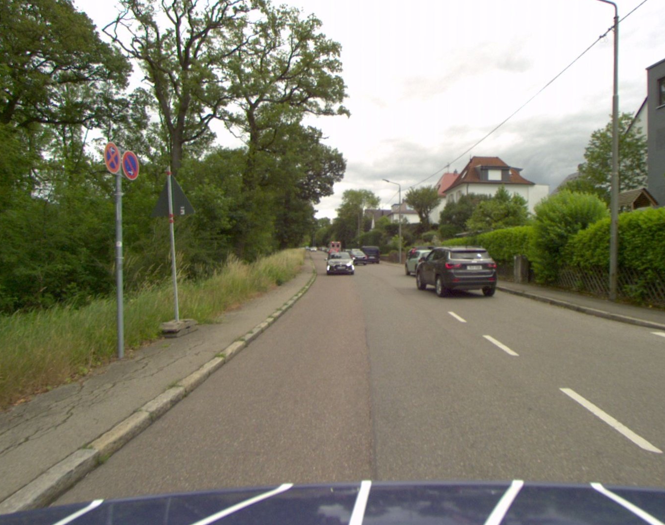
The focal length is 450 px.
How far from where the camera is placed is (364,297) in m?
15.4

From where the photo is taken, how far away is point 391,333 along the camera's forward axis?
8.94 m

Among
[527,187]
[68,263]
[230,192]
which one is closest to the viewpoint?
[68,263]

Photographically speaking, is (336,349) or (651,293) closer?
(336,349)

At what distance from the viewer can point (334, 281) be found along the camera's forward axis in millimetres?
23402

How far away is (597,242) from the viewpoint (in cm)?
1226

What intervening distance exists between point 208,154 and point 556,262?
107ft

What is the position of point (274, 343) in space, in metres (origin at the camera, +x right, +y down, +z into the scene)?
(-1.03, 1.48, 8.35)

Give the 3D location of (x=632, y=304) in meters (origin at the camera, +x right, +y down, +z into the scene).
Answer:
(7.43, 1.05, 10.50)

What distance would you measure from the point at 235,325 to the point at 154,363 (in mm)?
3144

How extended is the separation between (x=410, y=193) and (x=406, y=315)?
2077 inches

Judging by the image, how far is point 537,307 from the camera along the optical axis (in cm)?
1193

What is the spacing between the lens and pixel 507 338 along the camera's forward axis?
26.5 feet

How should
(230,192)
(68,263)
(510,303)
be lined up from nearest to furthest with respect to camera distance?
(510,303)
(68,263)
(230,192)

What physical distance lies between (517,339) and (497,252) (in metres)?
13.5

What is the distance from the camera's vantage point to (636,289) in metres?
10.5

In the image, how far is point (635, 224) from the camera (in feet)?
34.4

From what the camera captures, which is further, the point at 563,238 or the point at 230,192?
the point at 230,192

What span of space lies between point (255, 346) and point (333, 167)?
58.4 meters

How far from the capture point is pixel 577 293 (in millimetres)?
13154

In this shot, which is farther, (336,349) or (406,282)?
(406,282)

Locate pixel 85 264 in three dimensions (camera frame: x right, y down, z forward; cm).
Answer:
(-1085, 8, 2085)

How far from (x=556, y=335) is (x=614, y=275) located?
415 centimetres
